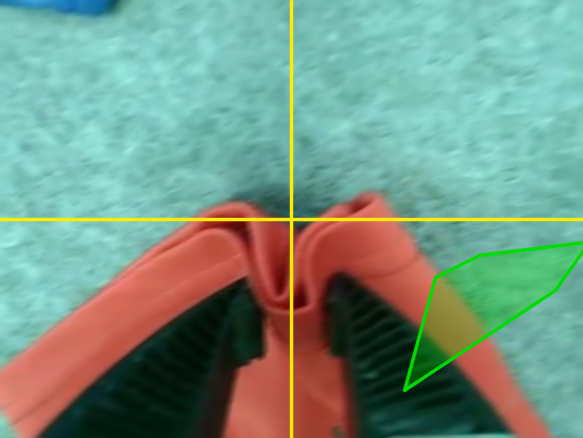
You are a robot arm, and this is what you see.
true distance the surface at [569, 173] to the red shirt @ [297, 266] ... 6.3 cm
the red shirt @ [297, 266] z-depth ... 12.2 cm
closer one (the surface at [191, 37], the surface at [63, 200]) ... The surface at [191, 37]
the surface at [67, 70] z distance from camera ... 11.9 cm
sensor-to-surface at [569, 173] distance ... 12.1 cm
